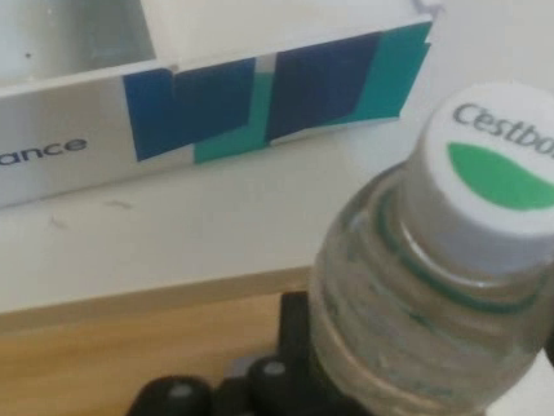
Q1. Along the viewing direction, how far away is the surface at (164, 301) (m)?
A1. 0.309 m

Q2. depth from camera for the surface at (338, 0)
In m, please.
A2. 0.289 m

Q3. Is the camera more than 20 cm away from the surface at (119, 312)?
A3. yes

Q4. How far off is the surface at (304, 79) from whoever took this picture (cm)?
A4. 29.8 cm

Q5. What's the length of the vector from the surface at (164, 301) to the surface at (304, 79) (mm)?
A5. 103 mm

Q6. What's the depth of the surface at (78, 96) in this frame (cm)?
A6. 26.7 cm

